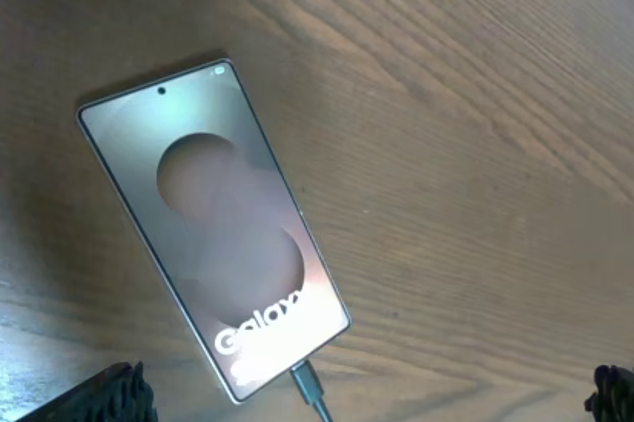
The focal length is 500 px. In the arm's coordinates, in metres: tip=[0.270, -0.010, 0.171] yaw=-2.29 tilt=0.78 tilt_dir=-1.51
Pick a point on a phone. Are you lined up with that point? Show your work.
Phone: at (174, 134)
Going straight down, the gripper lands at: (165, 302)
Offset right in the picture: about -0.001 m
Offset up in the picture: about 0.082 m
Picture right, in the arm's axes = (cos(yaw), sin(yaw)) = (cos(-2.29), sin(-2.29)) = (-0.659, -0.752)
Picture up, in the arm's axes = (-sin(yaw), cos(yaw)) = (0.752, -0.659)
Move = offset right * picture right + offset up * picture up = -0.001 * (-0.659, -0.752) + 0.082 * (0.752, -0.659) = (0.062, -0.053) m
Target = tip + move = (0.270, -0.010) + (0.062, -0.053) = (0.332, -0.063) m
Distance to move = sqrt(0.062^2 + (-0.053)^2) = 0.082 m
Lined up (within 0.02 m)? 0.082 >= 0.02, so no
